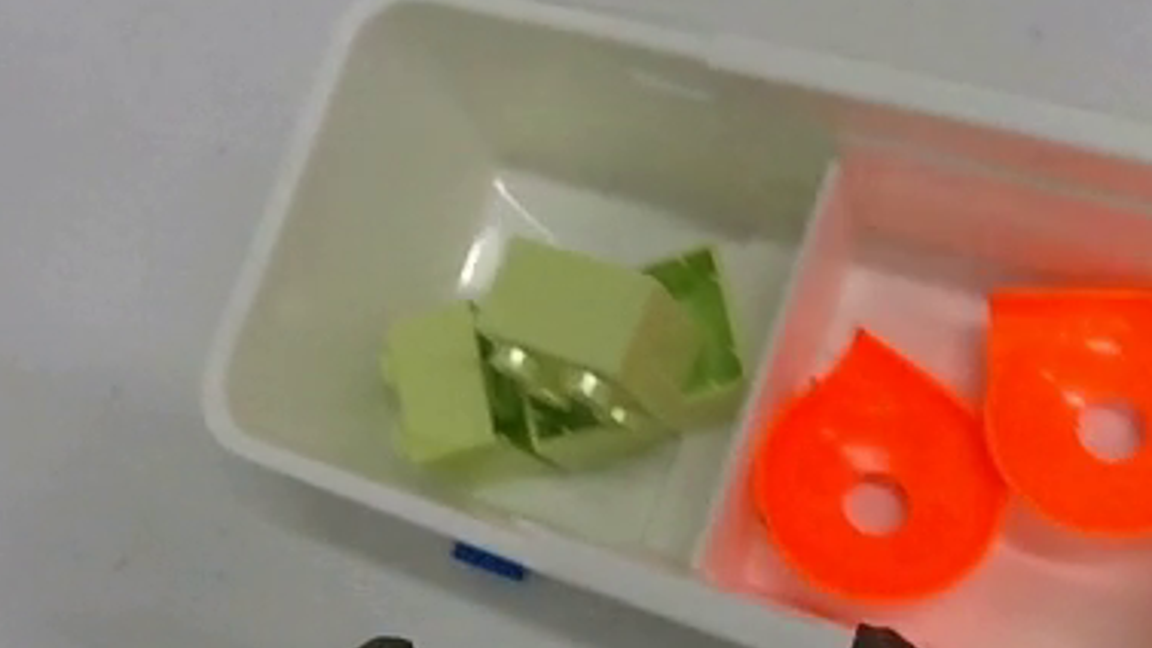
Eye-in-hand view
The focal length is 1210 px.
**Question:** If you swept your eyes up from the bottom edge of the picture, which of the orange round lego at (1119, 420) or the lime green square lego at (591, 313) would you come to first? Answer in JSON.
**Answer:** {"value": "the orange round lego"}

**Question:** In image terms, which way, left or right, should the gripper shift to go from the lime green square lego at (591, 313) over to the orange round lego at (1119, 420)? Answer in JSON.
**Answer:** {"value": "right"}

**Question:** For someone facing the camera, would it be right to tell them the orange round lego at (1119, 420) is on their right compared to the lime green square lego at (591, 313)? Answer in JSON.
**Answer:** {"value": "no"}

**Question:** Zoomed in at the top of this image and scrolling down, which of the orange round lego at (1119, 420) or the lime green square lego at (591, 313) comes into view first? Answer in JSON.
**Answer:** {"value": "the lime green square lego"}

